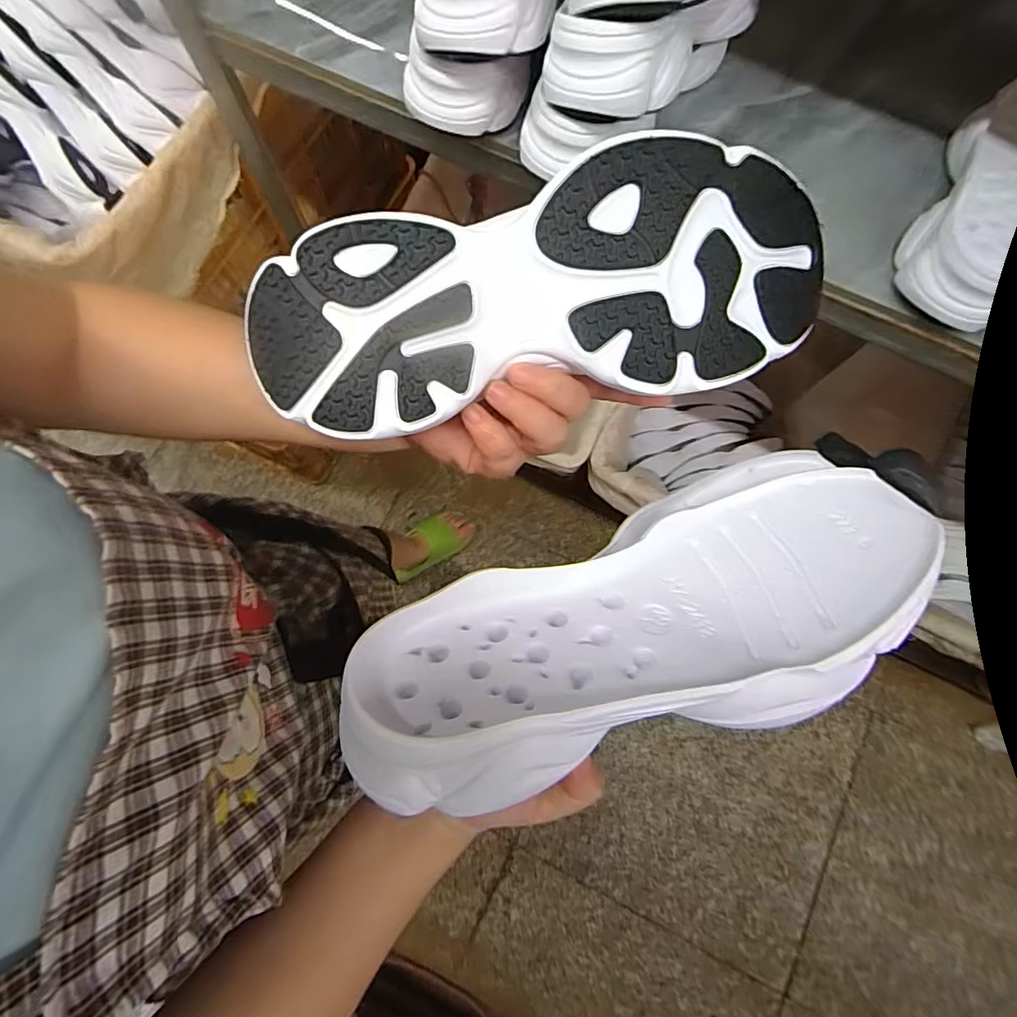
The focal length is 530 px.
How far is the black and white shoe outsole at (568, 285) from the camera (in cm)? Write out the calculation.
Endpoints: (243, 328), (824, 241)
True size ≈ 27.4 cm
Size in pixels = √((824 - 243)² + (328 - 241)²) = 587 px
Depth = focal length × true size / size in pixels = 530 × 27.4 / 587 = 24.7 cm
